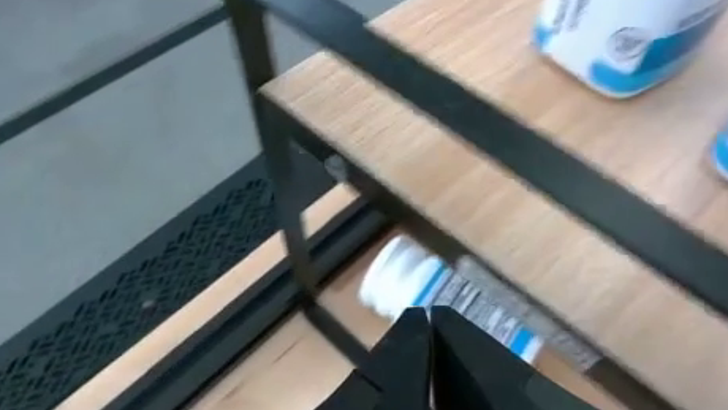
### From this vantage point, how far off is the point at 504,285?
The scene depth at the point at 504,285 is 4.3in.

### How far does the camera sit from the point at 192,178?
The camera sees the point at 192,178 at a depth of 54.6in.

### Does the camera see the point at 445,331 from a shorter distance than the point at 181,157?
Yes

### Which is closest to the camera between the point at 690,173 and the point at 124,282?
Between the point at 124,282 and the point at 690,173, the nearer to the camera turns out to be the point at 690,173.

